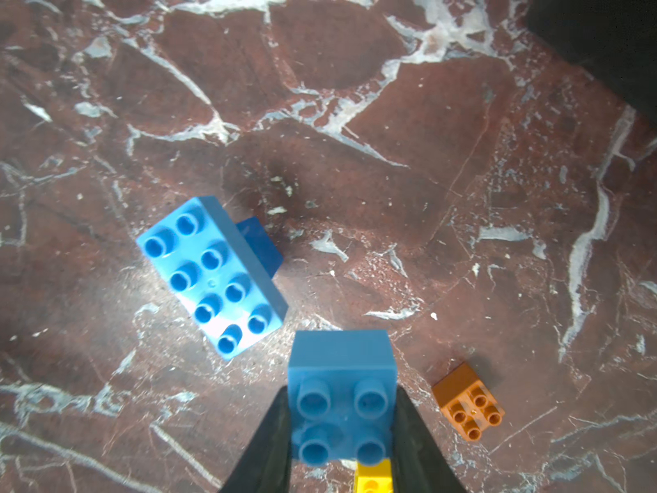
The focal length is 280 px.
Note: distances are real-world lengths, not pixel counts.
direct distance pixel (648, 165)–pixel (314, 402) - 0.24 m
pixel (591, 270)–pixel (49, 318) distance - 0.36 m
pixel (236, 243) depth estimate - 0.13 m
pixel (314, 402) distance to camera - 0.08 m
